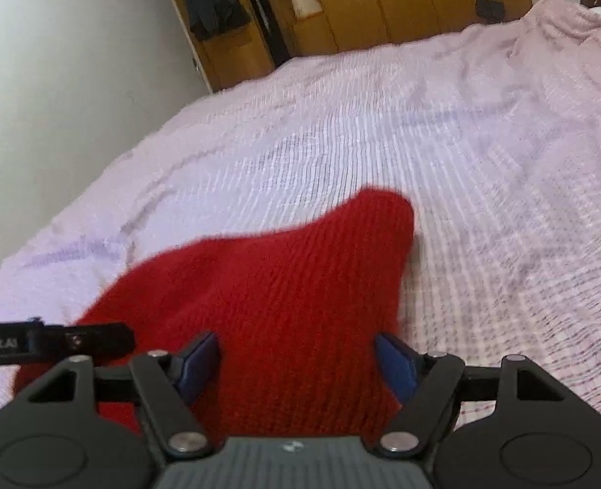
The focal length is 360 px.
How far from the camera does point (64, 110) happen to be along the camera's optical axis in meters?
1.739

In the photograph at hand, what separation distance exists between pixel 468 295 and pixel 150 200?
21.48 inches

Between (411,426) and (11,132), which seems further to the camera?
(11,132)

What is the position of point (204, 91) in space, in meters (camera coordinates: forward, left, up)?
(3.173, 0.915, 1.468)

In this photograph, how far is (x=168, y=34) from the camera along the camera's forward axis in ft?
8.898

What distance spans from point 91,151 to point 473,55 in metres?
2.109

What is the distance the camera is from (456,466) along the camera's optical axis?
0.048 metres

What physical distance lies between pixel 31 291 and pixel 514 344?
673 mm

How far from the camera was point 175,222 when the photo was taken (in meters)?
0.503

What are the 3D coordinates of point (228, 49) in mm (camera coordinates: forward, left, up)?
(2865, 639, 1744)

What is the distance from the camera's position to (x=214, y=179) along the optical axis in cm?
57.4

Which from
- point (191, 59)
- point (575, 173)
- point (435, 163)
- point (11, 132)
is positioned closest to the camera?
point (575, 173)

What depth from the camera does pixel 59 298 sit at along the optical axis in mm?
446

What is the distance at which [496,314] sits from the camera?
202mm

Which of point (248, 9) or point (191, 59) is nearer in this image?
point (248, 9)

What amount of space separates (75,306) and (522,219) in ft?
1.696

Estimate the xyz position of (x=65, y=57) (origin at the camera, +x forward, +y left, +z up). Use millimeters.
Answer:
(1715, 1486, 1208)

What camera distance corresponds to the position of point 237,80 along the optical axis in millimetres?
3035

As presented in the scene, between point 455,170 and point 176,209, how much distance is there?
395mm

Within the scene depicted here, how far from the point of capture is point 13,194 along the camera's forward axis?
1.418 meters

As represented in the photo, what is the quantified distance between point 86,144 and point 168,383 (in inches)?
91.88

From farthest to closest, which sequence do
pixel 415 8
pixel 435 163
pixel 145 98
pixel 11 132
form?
pixel 145 98 > pixel 415 8 > pixel 11 132 > pixel 435 163
